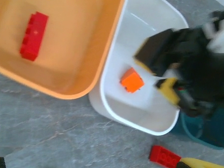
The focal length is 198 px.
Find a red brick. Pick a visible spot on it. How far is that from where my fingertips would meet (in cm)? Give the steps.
Where the fingertips would meet: pixel (90, 167), depth ≈ 9.4 cm
Red brick: pixel (33, 35), depth ≈ 27.3 cm
Forward = object depth − fingertip depth = 27.3 − 9.4 = 17.9 cm
Right of the fingertips ≈ -7.6 cm
Down from the fingertips ≈ -11.5 cm
Distance = √(forward² + right² + down²) = √(17.9² + (-7.6)² + (-11.5)²) = 22.6 cm
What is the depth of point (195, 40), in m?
0.214
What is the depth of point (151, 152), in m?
0.383
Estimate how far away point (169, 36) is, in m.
0.240
